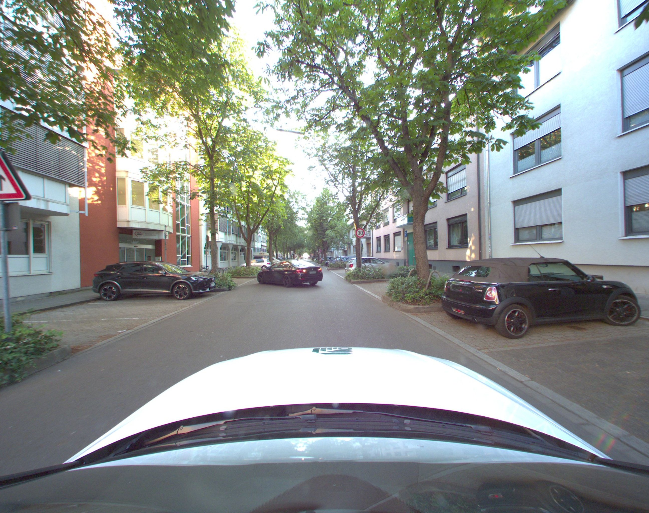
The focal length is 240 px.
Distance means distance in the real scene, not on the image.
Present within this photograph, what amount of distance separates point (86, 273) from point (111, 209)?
3805 mm

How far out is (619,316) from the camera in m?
4.93

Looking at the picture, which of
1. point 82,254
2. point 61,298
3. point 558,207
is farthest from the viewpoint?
point 82,254

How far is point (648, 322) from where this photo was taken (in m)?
4.88

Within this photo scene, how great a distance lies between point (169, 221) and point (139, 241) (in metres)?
3.49

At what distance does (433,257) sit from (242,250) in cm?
3256

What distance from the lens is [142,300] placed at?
9490mm

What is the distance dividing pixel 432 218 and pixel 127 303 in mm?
17966

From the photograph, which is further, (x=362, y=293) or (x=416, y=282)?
(x=362, y=293)

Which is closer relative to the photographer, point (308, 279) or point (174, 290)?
point (174, 290)

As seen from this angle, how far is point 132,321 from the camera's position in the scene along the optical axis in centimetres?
642

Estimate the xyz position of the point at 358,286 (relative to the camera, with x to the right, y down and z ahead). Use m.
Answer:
(1.52, 1.61, 12.46)

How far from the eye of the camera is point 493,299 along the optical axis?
175 inches

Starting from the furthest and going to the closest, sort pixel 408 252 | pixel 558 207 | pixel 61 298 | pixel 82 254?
pixel 408 252 > pixel 82 254 > pixel 61 298 > pixel 558 207

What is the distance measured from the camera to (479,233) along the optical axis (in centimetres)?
1291

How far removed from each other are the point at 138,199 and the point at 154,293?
12433mm

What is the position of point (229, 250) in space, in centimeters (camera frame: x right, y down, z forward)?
(-1387, -61, 3398)

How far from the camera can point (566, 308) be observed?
15.0 feet

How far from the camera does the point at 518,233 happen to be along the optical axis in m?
10.8

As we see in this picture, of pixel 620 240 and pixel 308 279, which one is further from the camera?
pixel 308 279

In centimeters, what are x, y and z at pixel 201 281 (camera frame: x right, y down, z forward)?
(-525, 106, 999)

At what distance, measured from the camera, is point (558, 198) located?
8977mm

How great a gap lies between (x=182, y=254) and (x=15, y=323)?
65.9ft
